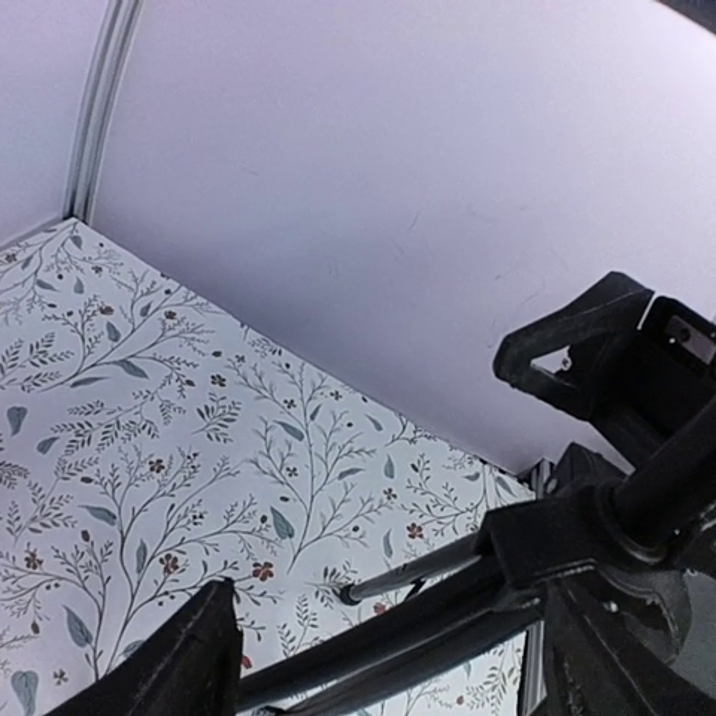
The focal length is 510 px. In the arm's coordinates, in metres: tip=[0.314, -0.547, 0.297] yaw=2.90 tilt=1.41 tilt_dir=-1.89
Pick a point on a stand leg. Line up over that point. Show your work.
Stand leg: at (466, 595)
Where the gripper would land: (278, 694)
Error right in the picture ≈ 0.025 m
Error up in the picture ≈ 0.012 m
Picture right, in the arm's axes = (cos(yaw), sin(yaw)) = (cos(2.90), sin(2.90)) = (-0.971, 0.239)
Picture up, in the arm's axes = (-sin(yaw), cos(yaw)) = (-0.239, -0.971)
Move = error right * picture right + error up * picture up = 0.025 * (-0.971, 0.239) + 0.012 * (-0.239, -0.971) = (-0.027, -0.006) m
New position = tip + move = (0.314, -0.547) + (-0.027, -0.006) = (0.287, -0.553) m
Length of the move = sqrt((-0.027)^2 + (-0.006)^2) = 0.028 m
Lined up already (within 0.02 m)? 0.028 >= 0.02, so no
